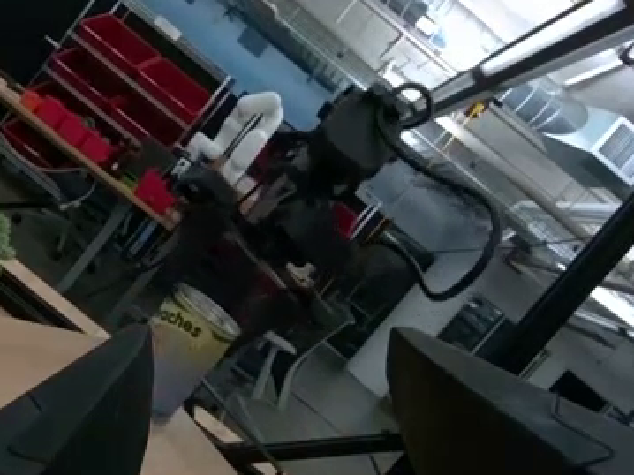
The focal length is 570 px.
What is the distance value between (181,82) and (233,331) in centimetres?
455.8

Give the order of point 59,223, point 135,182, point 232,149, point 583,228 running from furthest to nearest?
point 583,228, point 59,223, point 135,182, point 232,149

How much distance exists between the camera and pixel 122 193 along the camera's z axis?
3.23 m

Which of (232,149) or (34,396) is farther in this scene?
(232,149)

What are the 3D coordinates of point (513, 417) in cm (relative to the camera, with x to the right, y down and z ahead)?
(2.4, 2.2, 7.4)

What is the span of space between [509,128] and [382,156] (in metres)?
4.97

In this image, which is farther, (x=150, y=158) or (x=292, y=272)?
(x=150, y=158)

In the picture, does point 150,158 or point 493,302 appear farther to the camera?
point 493,302

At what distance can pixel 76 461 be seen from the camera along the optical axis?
60 millimetres

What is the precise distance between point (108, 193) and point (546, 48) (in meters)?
2.65

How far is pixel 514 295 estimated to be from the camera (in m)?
5.52

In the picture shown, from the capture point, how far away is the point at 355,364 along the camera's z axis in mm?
5509

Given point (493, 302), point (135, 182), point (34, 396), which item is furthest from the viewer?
point (493, 302)

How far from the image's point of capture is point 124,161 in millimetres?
3329

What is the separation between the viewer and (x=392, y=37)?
4957 mm

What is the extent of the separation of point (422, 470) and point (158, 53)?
4989mm

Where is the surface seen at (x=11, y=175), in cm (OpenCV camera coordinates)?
(-259.6, -53.5, 455.9)

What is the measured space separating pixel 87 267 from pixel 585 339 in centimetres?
442.5

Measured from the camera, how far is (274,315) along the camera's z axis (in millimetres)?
488

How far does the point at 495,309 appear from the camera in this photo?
5504 millimetres

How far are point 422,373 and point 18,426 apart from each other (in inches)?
2.40

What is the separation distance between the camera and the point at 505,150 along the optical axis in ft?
16.72

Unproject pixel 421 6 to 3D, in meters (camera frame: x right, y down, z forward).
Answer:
(0.726, -1.656, 4.307)
